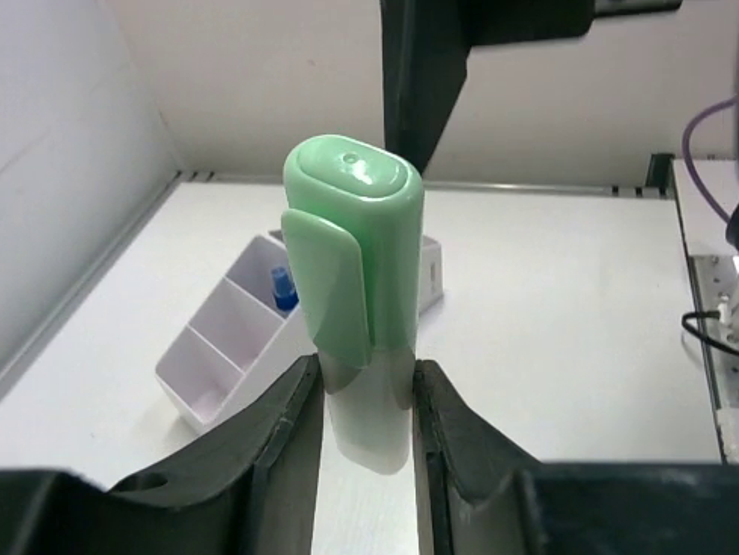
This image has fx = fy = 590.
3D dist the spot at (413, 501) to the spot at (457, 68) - 38.3 centimetres
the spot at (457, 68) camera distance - 18.1 centimetres
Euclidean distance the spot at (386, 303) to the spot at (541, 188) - 73.7 centimetres
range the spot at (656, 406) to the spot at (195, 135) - 76.5 centimetres
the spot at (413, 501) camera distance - 47.4 centimetres
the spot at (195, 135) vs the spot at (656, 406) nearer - the spot at (656, 406)
